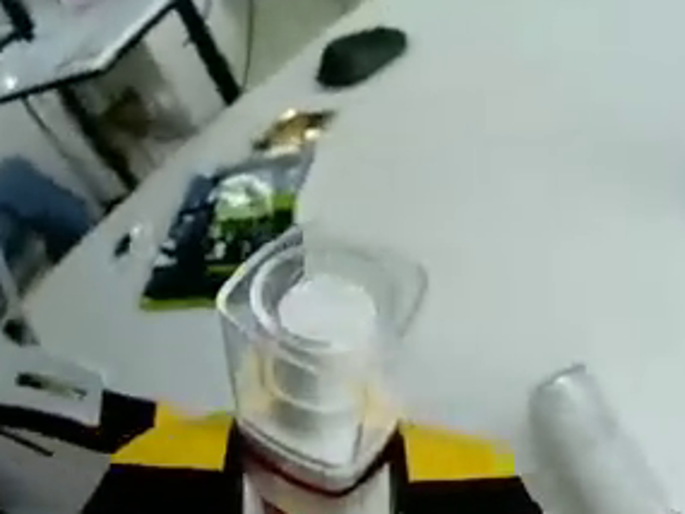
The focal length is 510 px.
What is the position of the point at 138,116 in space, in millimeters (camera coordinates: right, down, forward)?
(-906, -608, 2066)

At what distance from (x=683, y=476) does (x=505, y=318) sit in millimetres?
125

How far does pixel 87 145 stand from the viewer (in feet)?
5.068

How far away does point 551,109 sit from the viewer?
34.9 centimetres

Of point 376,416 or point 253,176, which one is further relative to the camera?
point 253,176

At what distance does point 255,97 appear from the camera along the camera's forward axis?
51.8cm

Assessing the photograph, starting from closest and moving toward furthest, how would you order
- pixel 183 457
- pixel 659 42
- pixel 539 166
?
pixel 183 457 → pixel 539 166 → pixel 659 42

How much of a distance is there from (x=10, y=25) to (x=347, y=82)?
3.698 feet

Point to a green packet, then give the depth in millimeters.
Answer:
(227, 226), 377 millimeters

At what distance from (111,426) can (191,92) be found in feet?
6.426

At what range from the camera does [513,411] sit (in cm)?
22.1

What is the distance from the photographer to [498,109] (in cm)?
37.0

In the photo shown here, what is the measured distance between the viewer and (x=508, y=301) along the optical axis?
0.855 ft

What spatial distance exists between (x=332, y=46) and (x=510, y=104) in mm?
197

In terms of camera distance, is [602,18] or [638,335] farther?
[602,18]

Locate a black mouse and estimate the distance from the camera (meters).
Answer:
(361, 54), 0.465 meters

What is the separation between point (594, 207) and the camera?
0.913ft

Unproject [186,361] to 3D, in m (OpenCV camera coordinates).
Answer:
(-0.096, 0.067, 0.304)

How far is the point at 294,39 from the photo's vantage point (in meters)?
2.453

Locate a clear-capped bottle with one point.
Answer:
(609, 479)
